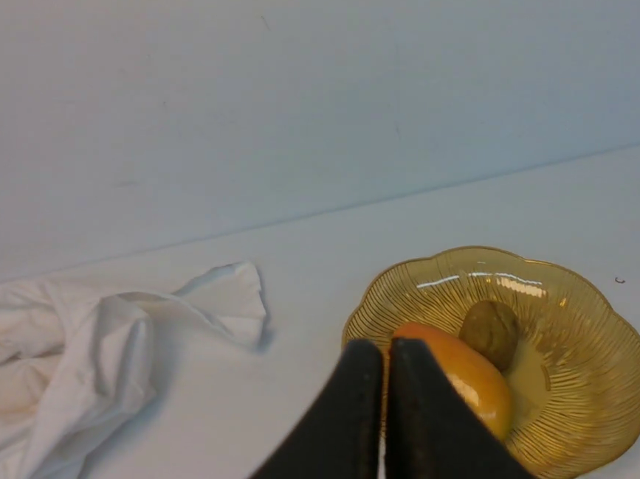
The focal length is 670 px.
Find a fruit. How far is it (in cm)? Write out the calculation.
Position in the image: (477, 380)
Opposite edges: (414, 323), (511, 418)
Apparent size = √((511 − 414)² + (418 − 323)²) = 136 px
True size ≈ 10.7 cm
Distance from the camera = focal length × true size / apparent size = 670 × 10.7 / 136 = 52.7 cm
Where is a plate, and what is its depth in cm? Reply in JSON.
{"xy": [579, 374], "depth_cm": 56.4}
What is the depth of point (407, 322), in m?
0.605
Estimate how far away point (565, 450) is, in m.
0.503
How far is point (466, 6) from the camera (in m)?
0.650
